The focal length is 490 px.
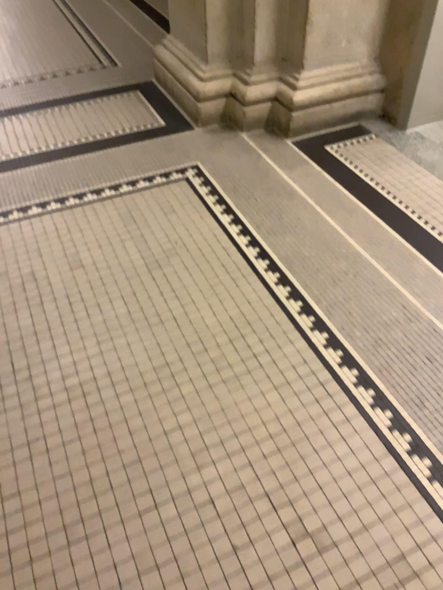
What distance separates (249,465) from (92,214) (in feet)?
4.31

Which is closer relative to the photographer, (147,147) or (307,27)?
(307,27)

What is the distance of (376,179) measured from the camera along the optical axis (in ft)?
7.55

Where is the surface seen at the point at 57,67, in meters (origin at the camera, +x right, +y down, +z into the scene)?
(-1.12, -1.53, 3.41)

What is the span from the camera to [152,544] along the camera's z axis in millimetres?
1170

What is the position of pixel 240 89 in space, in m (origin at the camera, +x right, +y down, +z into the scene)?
(0.10, -1.03, 2.56)

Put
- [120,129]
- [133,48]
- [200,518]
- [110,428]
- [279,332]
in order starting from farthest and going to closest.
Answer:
[133,48] > [120,129] > [279,332] > [110,428] > [200,518]

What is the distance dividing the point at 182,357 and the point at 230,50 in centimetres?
174

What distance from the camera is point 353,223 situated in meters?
2.06

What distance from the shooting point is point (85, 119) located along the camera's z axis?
2.81 metres

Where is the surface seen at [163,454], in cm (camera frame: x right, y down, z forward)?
(-15, 45, 133)

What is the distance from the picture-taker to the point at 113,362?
1.56 metres

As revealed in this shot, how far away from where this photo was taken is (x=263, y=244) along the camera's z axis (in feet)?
6.44

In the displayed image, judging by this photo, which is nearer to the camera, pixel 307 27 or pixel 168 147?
pixel 307 27

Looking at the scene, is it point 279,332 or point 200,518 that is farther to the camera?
point 279,332

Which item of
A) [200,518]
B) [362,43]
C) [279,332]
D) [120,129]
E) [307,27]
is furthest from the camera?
[120,129]

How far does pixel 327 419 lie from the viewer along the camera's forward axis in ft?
4.59

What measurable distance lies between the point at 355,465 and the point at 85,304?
1.02 meters

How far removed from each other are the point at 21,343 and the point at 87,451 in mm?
487

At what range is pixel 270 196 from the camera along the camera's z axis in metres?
2.22

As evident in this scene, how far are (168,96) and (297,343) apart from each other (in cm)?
200

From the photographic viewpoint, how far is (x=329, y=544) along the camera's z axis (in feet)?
3.81

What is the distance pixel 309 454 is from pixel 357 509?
0.18 meters
